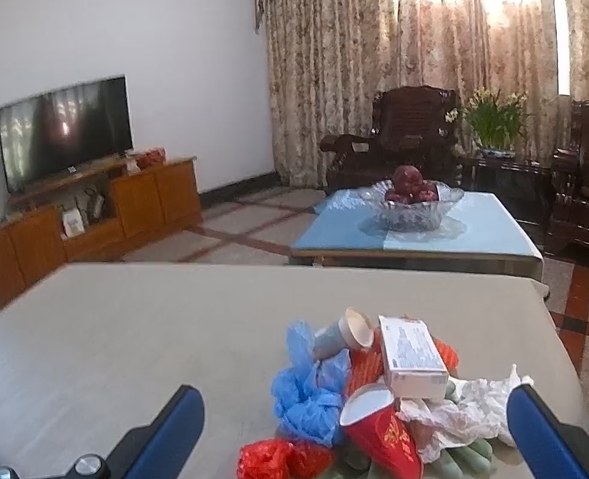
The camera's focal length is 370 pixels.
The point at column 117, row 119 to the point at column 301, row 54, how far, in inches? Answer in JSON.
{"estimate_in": 79.8}
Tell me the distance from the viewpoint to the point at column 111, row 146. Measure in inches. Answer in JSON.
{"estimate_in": 106.9}
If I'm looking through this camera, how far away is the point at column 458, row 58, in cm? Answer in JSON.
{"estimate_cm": 252.8}
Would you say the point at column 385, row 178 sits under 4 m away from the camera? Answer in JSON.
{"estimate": true}
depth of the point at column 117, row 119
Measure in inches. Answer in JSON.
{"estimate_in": 106.8}
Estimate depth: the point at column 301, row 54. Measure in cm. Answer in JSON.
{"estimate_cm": 364.7}
